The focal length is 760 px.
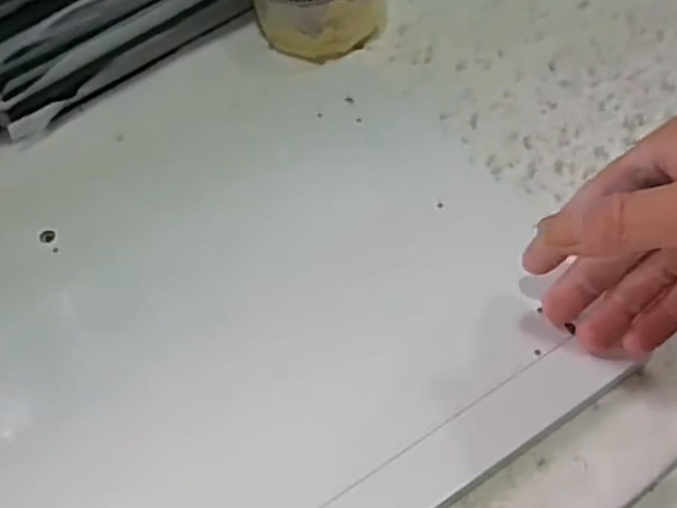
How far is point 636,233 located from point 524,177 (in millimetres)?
164

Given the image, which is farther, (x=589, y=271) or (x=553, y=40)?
(x=553, y=40)

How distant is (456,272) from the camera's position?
384 millimetres

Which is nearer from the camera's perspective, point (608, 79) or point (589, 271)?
point (589, 271)

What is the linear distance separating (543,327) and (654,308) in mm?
52

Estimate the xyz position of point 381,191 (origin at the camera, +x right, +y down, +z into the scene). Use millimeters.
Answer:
(24, -34, 420)

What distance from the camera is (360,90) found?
0.47m

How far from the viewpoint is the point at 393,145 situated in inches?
17.35

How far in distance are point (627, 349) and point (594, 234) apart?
8.1 cm

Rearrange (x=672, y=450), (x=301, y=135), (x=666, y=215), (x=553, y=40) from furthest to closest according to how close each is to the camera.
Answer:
(x=553, y=40)
(x=301, y=135)
(x=672, y=450)
(x=666, y=215)

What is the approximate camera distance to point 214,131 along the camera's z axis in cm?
47.0

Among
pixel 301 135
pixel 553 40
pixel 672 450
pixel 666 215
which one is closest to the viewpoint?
pixel 666 215

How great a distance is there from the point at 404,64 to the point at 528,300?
0.643 ft

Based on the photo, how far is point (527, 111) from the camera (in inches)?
18.14

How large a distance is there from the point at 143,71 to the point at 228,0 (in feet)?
0.24

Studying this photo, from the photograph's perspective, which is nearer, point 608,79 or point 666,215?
point 666,215

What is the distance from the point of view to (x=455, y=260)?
1.275ft

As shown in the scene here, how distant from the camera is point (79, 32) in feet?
1.56

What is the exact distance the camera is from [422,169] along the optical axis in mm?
429

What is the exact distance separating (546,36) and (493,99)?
0.07 m

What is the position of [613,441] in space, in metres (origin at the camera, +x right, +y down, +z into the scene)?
(0.126, 0.086, 0.336)

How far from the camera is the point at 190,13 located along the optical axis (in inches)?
20.28

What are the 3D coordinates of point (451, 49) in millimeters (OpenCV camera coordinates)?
(74, -132, 494)
